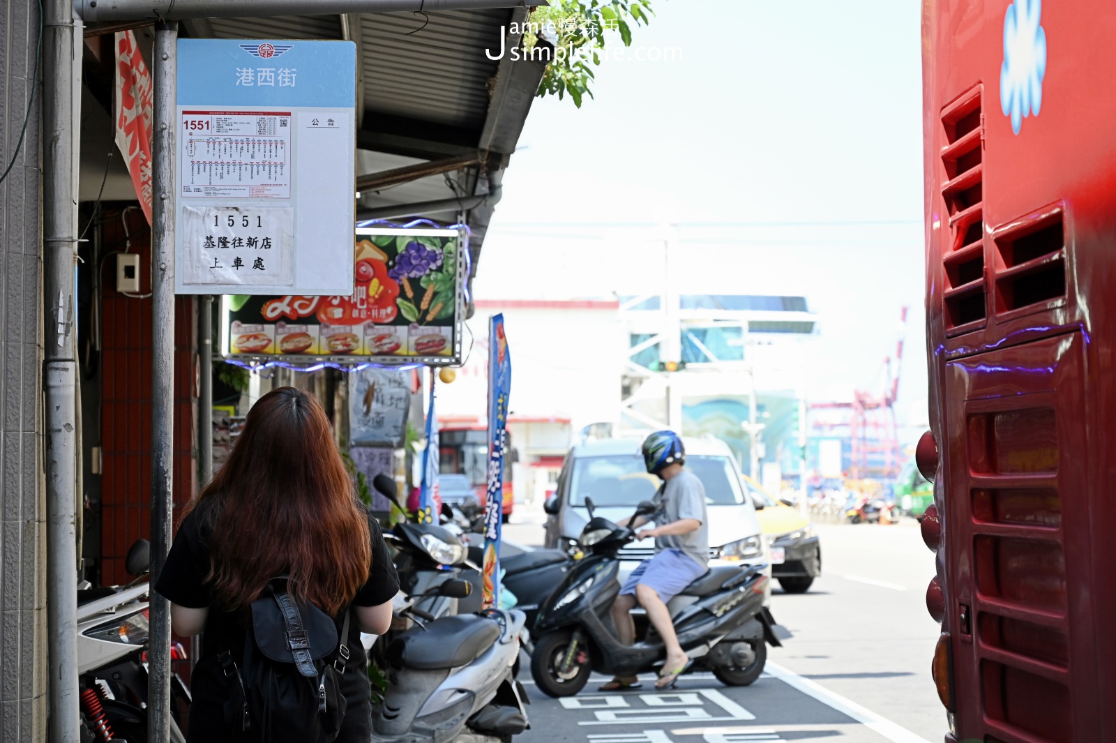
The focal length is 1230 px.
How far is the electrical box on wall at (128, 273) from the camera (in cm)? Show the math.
Edges: (128, 253), (128, 292)
Physical span ≈ 22.6 cm
Span in the image = 292 - 253 = 39 px
Depth = focal length × physical span / span in the image = 1230 × 22.6 / 39 = 712.8 cm
